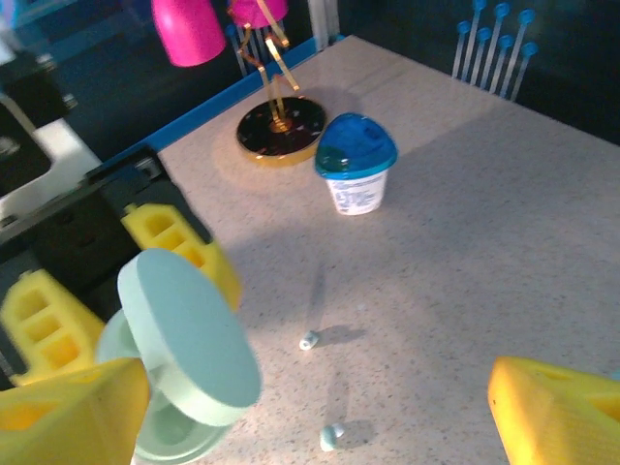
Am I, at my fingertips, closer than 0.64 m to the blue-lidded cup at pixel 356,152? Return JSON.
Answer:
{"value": true}
